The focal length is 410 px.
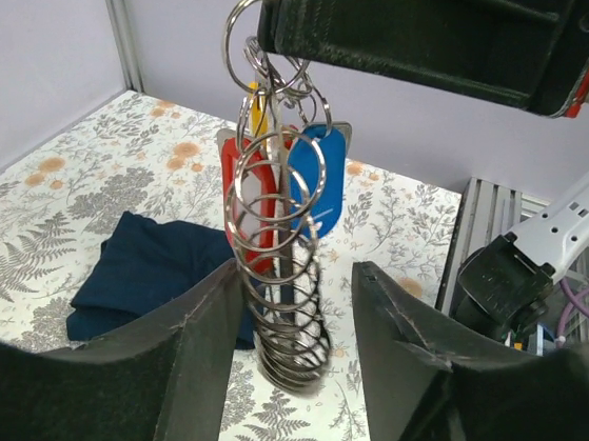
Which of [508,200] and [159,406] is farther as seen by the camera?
[508,200]

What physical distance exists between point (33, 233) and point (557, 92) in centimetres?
65.4

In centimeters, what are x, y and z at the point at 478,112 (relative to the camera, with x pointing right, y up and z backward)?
(30.1, 17.7, -65.5)

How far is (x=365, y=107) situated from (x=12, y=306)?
610 mm

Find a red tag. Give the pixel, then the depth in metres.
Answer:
(266, 180), 0.115 metres

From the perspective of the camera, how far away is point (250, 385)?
45.4 centimetres

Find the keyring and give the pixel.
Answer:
(277, 224)

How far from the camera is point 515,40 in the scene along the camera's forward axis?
0.114m

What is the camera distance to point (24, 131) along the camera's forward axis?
719 millimetres

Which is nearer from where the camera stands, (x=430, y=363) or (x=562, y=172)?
(x=430, y=363)

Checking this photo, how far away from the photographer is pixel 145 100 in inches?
33.38

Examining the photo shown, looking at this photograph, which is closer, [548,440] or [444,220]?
[548,440]

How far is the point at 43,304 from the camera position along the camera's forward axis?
1.672 feet

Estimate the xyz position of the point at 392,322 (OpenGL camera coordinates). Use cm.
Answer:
(2.2, -2.3, -9.0)

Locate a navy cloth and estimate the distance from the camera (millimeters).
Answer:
(140,272), 511 millimeters

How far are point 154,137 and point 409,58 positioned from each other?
72.6cm

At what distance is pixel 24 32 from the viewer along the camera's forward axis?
2.162 feet

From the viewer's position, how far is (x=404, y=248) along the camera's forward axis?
60.3 centimetres

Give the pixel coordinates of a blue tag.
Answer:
(331,172)

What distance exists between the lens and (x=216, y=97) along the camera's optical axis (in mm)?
857

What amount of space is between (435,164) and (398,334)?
2.353ft
